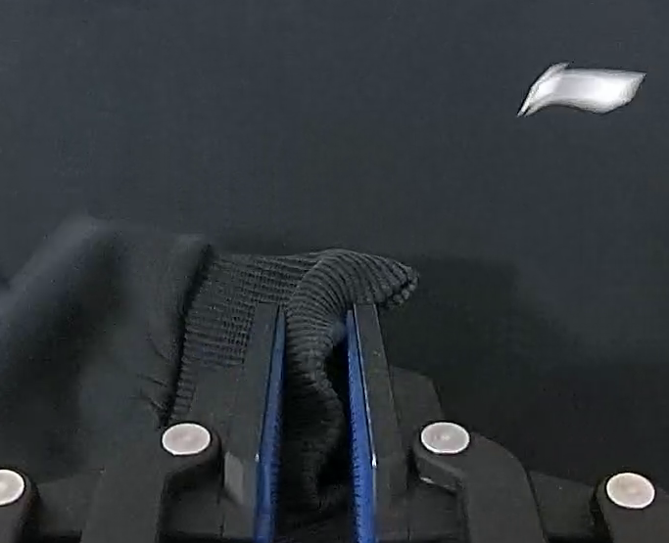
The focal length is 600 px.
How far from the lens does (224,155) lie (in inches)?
8.13

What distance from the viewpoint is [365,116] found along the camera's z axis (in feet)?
0.687

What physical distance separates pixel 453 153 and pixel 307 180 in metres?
0.050

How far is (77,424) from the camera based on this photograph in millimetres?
148

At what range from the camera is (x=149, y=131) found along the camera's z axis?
8.52 inches

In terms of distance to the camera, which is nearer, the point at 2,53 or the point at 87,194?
the point at 87,194

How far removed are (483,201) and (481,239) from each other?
0.047 feet

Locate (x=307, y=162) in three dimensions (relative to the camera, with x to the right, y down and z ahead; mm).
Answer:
(-9, -37, 201)

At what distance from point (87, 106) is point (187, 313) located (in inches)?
5.20

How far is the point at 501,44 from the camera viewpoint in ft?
0.727

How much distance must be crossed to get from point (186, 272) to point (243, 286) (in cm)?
1.6

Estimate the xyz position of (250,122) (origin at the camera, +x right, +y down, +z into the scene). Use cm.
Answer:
(-3.1, -5.4, 21.4)

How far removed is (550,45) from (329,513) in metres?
0.194

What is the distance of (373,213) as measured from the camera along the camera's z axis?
18.6 centimetres

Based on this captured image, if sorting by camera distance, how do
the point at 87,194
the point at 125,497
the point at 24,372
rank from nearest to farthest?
the point at 125,497
the point at 24,372
the point at 87,194

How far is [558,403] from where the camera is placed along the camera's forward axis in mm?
150

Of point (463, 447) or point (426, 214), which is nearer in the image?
point (463, 447)

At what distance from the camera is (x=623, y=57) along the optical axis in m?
0.211

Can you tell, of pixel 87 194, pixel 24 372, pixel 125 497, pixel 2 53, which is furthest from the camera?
pixel 2 53

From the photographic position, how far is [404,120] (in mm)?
207

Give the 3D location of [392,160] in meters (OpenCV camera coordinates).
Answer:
(0.019, -0.036, 0.197)

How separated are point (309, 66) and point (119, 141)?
8.0cm

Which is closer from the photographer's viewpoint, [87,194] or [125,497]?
[125,497]
